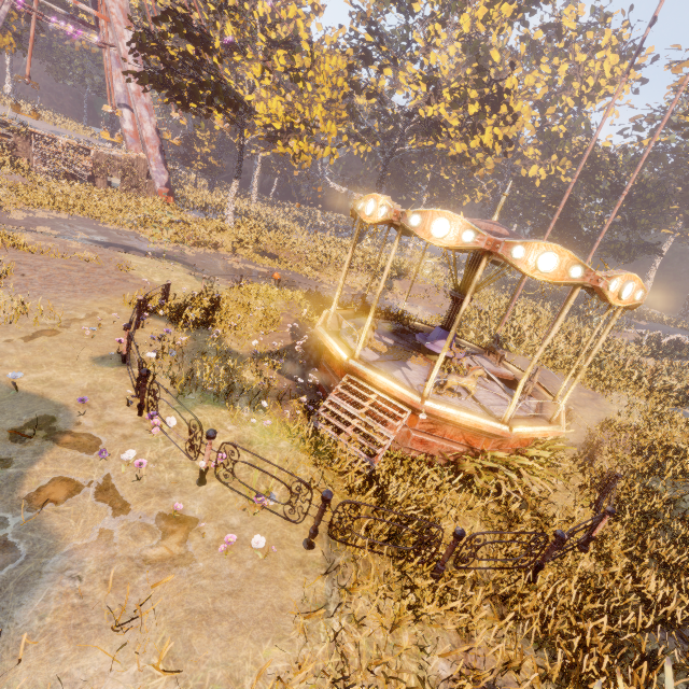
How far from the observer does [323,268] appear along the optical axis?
1138 inches

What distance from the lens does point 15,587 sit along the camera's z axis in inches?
144

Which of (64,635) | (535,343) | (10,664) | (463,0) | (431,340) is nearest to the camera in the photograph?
(10,664)

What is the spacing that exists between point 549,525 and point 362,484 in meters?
4.72

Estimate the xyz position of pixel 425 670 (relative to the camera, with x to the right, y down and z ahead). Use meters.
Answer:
(0.99, 3.97, 4.20)

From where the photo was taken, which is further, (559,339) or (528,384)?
(559,339)

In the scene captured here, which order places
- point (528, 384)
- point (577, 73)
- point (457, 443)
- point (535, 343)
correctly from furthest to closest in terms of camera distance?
1. point (577, 73)
2. point (535, 343)
3. point (528, 384)
4. point (457, 443)

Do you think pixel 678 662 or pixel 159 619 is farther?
pixel 678 662

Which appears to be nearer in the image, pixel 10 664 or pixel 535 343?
pixel 10 664

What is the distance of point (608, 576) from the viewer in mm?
6945

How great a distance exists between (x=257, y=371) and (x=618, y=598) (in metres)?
8.97

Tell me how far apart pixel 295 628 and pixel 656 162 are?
2512 inches

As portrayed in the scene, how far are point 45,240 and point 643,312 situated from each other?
63.8m

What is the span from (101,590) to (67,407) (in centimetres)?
360

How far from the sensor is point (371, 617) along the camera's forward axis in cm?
447

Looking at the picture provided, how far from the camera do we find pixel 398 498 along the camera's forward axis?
21.5 feet

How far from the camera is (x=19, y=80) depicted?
25766mm

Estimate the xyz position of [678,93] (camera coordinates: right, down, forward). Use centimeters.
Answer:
(1339, -1007, 1380)

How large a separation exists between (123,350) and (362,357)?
588 centimetres

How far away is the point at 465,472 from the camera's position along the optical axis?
7.75 meters

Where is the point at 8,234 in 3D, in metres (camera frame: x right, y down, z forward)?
(-12.73, -4.17, 13.03)

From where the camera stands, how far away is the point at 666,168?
4625cm

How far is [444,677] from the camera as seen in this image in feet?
13.9
